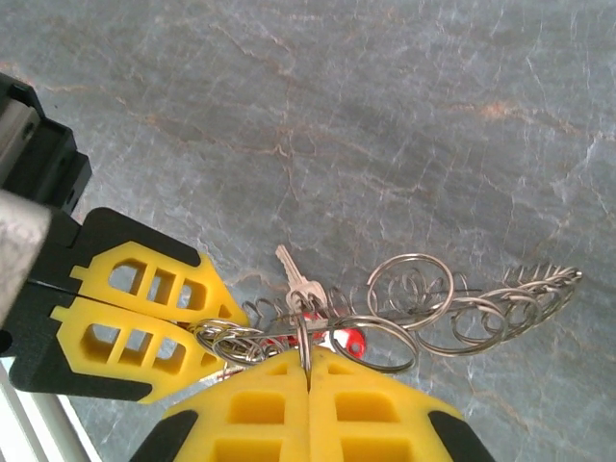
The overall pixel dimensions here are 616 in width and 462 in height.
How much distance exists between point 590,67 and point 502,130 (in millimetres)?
68

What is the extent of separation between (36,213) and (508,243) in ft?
0.758

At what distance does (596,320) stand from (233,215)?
0.235 meters

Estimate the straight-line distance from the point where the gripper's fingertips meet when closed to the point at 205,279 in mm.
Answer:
59

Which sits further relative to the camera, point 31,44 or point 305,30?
point 31,44

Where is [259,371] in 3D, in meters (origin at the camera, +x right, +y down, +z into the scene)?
(-0.011, 0.030, 0.079)

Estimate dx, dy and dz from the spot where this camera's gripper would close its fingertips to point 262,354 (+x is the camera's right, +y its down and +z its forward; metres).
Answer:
(-0.018, 0.010, 0.041)

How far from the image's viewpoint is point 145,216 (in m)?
0.297

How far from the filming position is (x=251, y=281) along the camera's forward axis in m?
0.261

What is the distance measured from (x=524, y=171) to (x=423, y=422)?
8.63 inches

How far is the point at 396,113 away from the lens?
0.266 meters

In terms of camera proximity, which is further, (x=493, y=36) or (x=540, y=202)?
(x=493, y=36)

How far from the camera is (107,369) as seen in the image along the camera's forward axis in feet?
0.361

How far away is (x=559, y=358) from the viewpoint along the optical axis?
0.205 m

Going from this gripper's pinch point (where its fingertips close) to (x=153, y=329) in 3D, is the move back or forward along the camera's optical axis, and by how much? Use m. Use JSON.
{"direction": "forward", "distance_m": 0.026}

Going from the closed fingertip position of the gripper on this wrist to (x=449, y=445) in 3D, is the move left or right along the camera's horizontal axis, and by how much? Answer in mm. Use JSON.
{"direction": "right", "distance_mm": 20}

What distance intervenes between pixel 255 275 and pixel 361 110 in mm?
141

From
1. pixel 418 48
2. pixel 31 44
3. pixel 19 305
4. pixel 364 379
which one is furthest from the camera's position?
pixel 31 44

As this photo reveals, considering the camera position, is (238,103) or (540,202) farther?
(238,103)

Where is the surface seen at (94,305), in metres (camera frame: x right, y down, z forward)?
(-0.063, 0.022, 0.108)

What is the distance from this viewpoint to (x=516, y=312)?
0.702 feet

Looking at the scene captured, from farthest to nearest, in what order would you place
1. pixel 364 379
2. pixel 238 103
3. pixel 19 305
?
pixel 238 103, pixel 19 305, pixel 364 379

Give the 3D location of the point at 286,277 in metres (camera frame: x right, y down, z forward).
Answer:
(-0.017, 0.034, 0.256)

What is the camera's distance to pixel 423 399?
0.067 m

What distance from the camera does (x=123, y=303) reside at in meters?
0.114

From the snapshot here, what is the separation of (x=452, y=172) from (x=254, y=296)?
0.156m

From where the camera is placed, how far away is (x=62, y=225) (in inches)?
4.04
